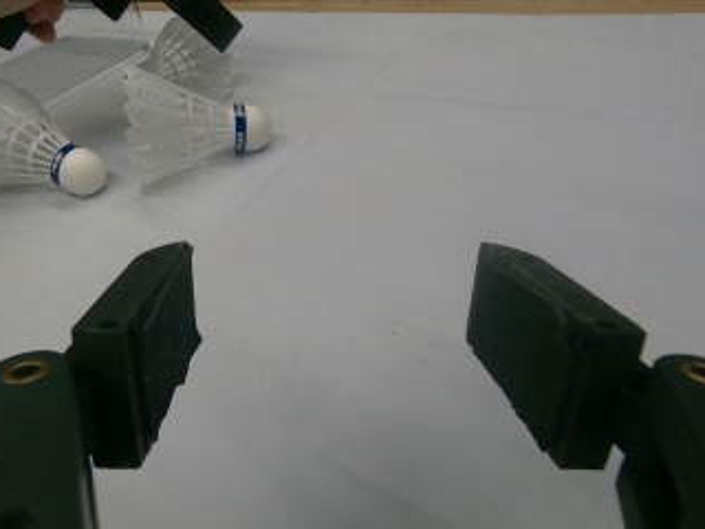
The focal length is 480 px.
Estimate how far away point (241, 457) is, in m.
0.144
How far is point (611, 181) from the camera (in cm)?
21.2
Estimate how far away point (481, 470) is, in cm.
13.1
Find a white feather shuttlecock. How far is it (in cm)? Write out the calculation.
Position in the image: (186, 60)
Endpoints: (158, 40), (228, 85)
Size in pixels = sqrt((228 - 158)^2 + (85 - 40)^2) = 83 px
Physical size: about 5.7 cm
Depth = focal length * physical size / size in pixels = 480 * 5.7 / 83 = 33.0 cm
